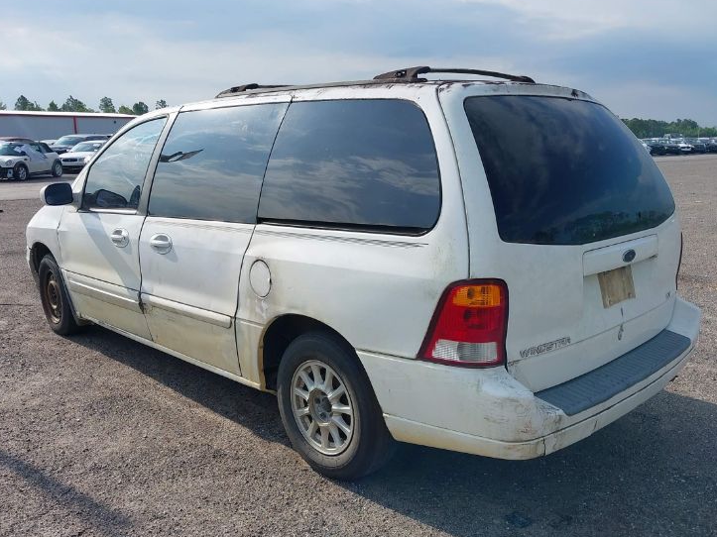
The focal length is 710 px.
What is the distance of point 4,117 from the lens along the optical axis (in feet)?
146

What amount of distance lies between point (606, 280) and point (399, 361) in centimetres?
108

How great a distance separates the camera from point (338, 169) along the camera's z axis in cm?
344

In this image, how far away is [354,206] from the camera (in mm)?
3300

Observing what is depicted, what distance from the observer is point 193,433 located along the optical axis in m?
4.12

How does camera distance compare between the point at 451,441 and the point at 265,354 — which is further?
the point at 265,354

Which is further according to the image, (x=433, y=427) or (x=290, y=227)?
(x=290, y=227)

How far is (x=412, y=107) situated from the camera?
128 inches

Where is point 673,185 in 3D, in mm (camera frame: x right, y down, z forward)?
(10593, -2779, 23691)

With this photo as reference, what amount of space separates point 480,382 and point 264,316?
1273mm

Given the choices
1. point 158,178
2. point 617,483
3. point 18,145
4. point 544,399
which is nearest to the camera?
point 544,399

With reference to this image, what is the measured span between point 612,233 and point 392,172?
107cm

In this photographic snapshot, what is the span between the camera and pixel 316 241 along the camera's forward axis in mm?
3396

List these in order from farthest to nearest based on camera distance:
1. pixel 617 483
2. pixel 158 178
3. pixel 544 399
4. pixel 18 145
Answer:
pixel 18 145 → pixel 158 178 → pixel 617 483 → pixel 544 399

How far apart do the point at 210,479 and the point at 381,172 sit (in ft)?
5.79

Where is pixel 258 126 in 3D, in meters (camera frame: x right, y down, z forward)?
(-0.56, -0.79, 3.96)

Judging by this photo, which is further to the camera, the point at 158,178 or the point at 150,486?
the point at 158,178

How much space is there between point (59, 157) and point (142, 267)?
2747cm

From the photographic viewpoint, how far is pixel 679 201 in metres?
17.4

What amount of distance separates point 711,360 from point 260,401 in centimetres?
330

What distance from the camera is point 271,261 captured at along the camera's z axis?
11.7ft

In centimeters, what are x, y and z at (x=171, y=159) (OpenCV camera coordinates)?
(-119, -69, 449)

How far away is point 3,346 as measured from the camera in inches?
226
